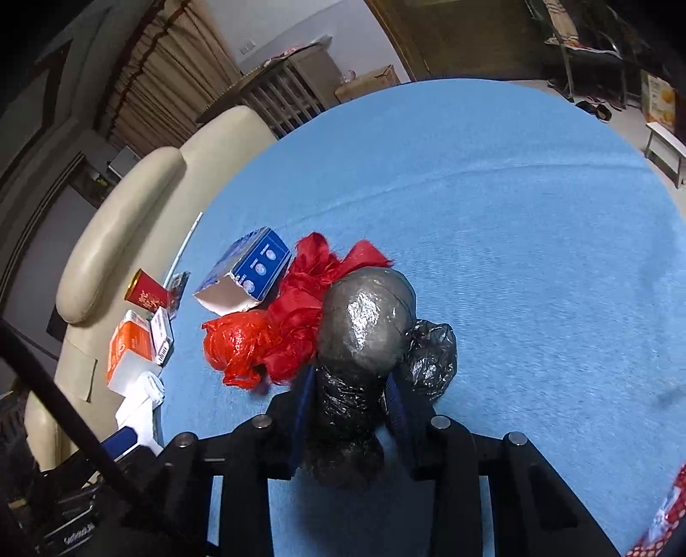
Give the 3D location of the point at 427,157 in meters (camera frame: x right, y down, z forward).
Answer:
(0.089, -0.158, 0.246)

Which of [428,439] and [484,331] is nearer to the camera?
[428,439]

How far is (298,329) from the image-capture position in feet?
0.577

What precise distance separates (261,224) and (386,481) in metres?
0.345

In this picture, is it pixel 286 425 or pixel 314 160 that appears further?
pixel 314 160

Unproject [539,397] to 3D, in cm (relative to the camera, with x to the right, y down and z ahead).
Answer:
(10.4, 5.1, 10.6)

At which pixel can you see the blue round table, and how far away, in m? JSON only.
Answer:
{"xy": [515, 215], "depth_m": 0.163}

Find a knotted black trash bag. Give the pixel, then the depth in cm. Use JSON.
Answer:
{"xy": [364, 325], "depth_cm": 10.8}

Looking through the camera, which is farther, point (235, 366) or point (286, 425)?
point (235, 366)

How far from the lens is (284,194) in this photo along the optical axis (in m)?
0.368

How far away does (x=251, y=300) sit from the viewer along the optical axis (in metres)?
0.217

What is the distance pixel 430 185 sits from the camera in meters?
0.222

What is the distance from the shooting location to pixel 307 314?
0.180 metres

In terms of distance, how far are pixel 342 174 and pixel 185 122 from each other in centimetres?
339.3

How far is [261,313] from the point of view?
19.6 cm

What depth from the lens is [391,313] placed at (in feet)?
0.359

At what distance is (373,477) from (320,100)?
2136 mm

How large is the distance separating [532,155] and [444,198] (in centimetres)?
11.1

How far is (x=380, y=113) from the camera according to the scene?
0.373 meters
